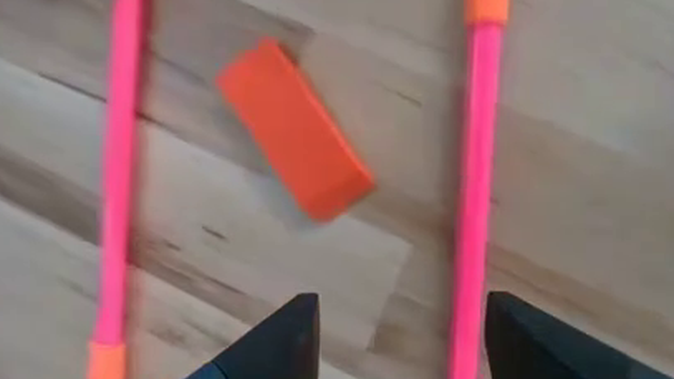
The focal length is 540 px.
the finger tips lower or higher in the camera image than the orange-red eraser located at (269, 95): lower
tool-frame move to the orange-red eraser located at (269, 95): 3.6 centimeters to the left, 3.7 centimeters up and 5.7 centimeters forward
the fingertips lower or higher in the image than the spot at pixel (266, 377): higher
